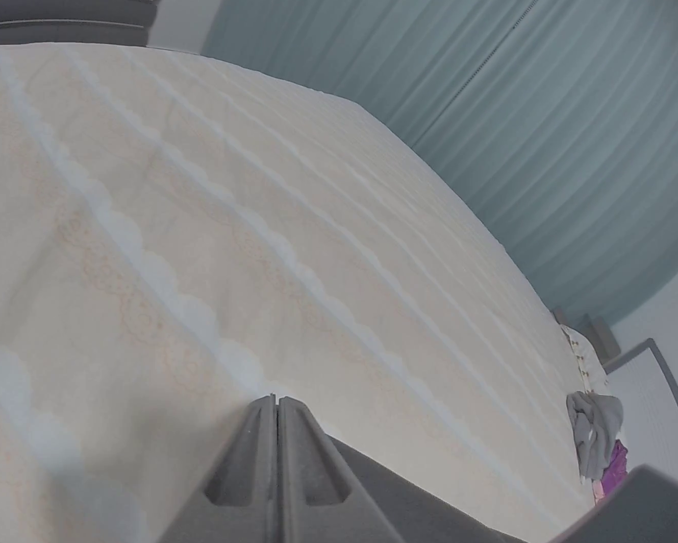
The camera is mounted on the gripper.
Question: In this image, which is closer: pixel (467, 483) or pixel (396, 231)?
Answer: Pixel (467, 483)

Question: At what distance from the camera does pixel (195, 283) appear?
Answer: 11.7 cm

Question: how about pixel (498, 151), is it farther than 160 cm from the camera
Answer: No

